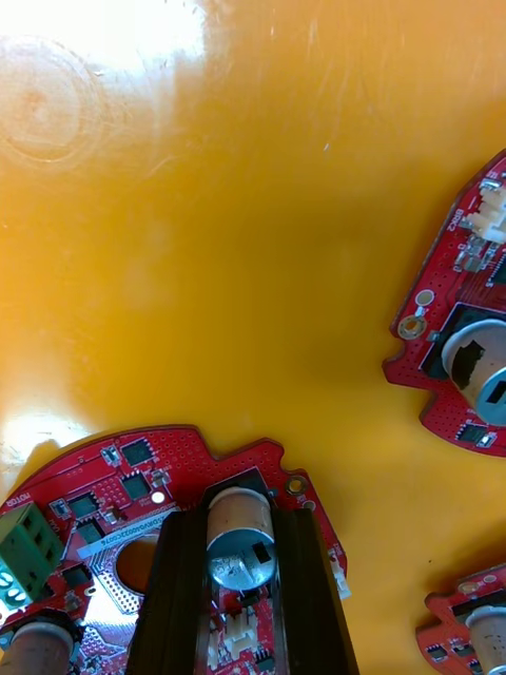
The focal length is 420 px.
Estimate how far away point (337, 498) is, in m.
0.11
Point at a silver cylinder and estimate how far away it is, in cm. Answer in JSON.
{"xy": [477, 362], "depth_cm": 7.7}
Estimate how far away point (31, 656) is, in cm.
10.2
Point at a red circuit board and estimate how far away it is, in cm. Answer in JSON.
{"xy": [110, 615], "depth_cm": 11.5}
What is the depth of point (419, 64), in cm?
7.2
